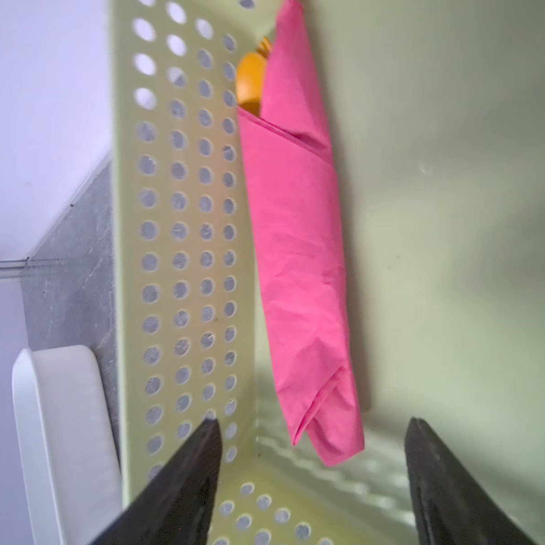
Question: How much do the fingers need to go left or right to get in line with the pink paper napkin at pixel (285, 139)?
Answer: Left 1.2cm.

Question: Robot self-check: advance 4cm in gripper direction; still short of the pale green basket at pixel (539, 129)? Write 1 for yes and 0 for no.
Answer: 1

Question: What's the left-right separation from the fingertips to the pale green basket?
Answer: Right 8.4cm.

Question: How far ahead of the fingertips, along the gripper's axis, is the pink paper napkin?
Answer: Approx. 10.4cm.

Question: wrist view, fingers at the pale green basket, up or down?
Answer: Up.

